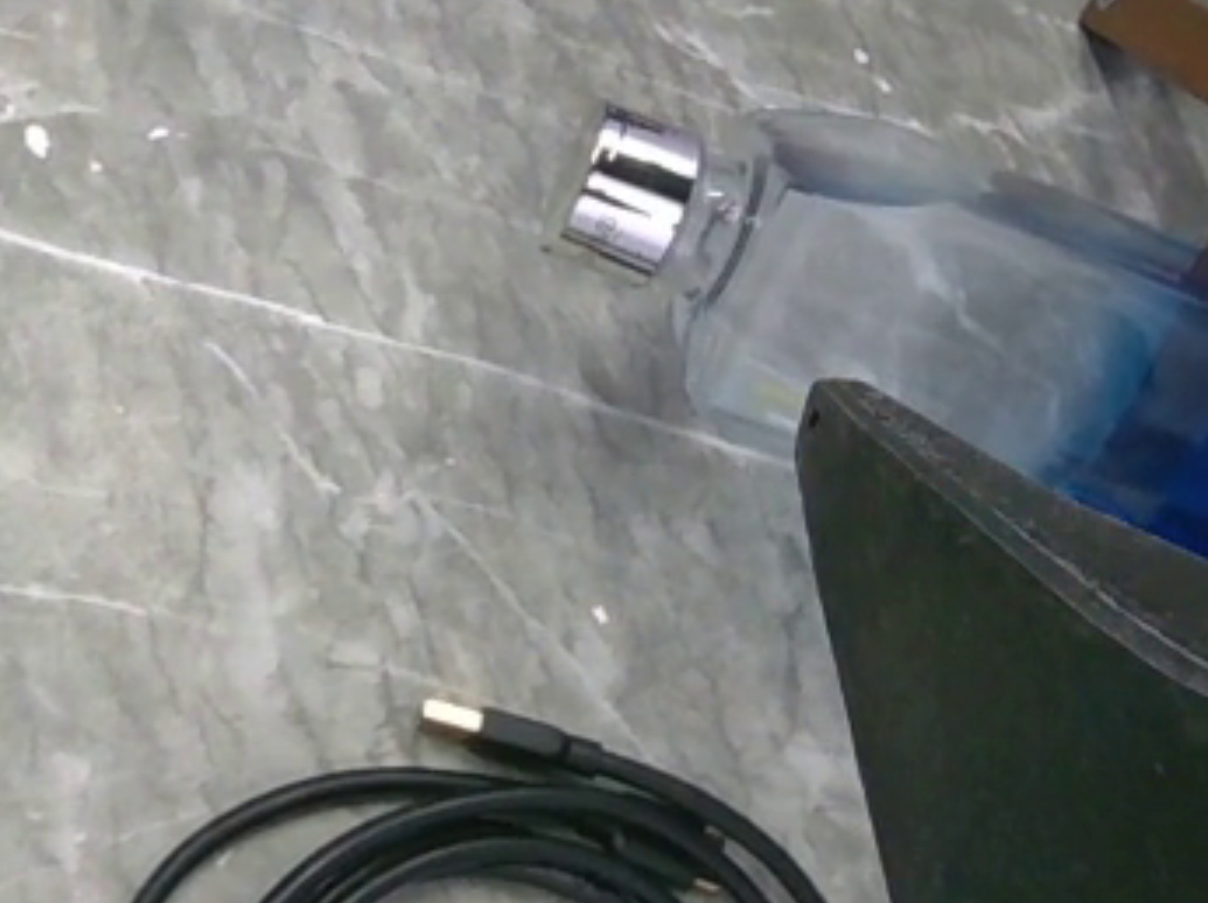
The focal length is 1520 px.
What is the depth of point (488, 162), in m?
0.388
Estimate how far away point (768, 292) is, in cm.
29.2
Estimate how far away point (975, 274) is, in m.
0.284
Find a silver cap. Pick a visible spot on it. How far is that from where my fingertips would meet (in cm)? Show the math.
Where the fingertips would meet: pixel (346, 418), depth ≈ 14.9 cm
Silver cap: pixel (642, 155), depth ≈ 29.7 cm
Ahead = object depth − fingertip depth = 29.7 − 14.9 = 14.8 cm
Right of the fingertips ≈ 5.2 cm
Down from the fingertips ≈ -3.3 cm
Straight-line distance = √(ahead² + right² + down²) = √(14.8² + 5.2² + (-3.3)²) = 16.0 cm
